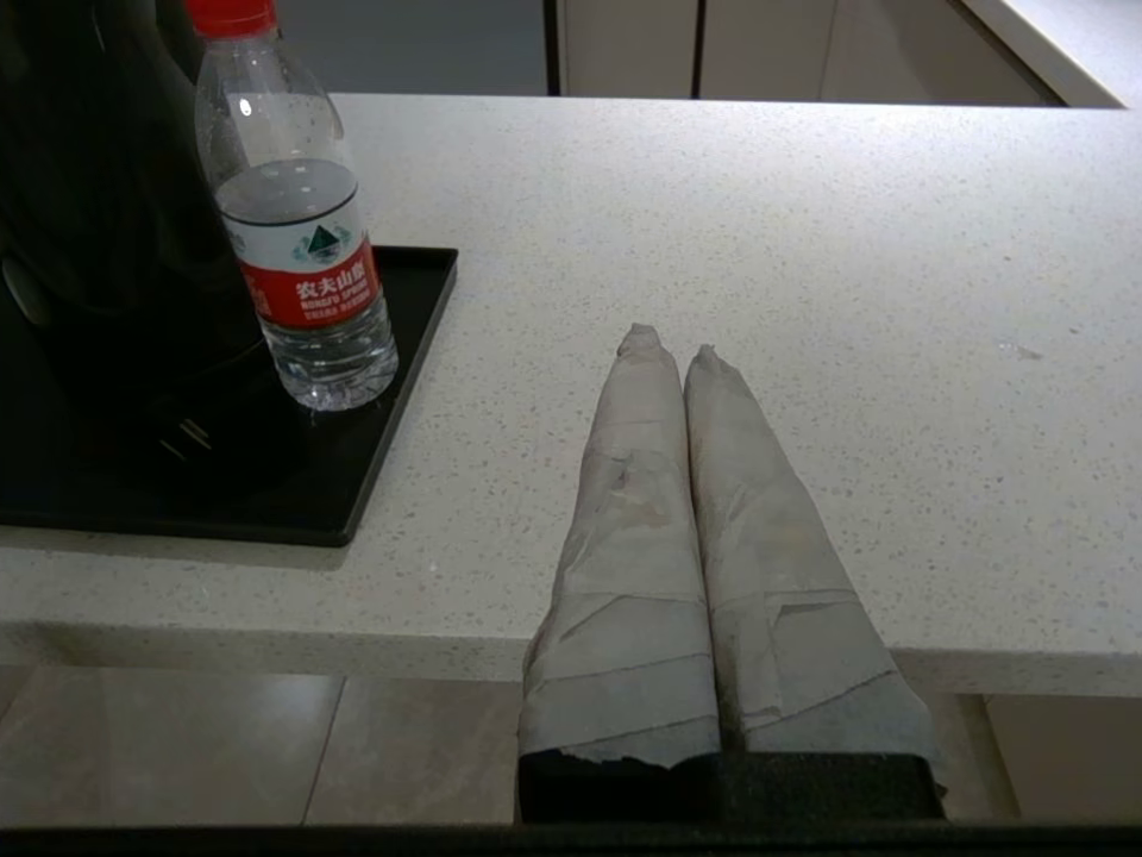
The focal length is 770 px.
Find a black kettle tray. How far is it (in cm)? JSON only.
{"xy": [26, 462], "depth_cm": 39.4}
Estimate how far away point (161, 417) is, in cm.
41.5
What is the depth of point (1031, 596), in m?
0.35
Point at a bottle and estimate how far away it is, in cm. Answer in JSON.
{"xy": [275, 162], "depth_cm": 33.0}
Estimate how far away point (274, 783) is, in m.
1.07
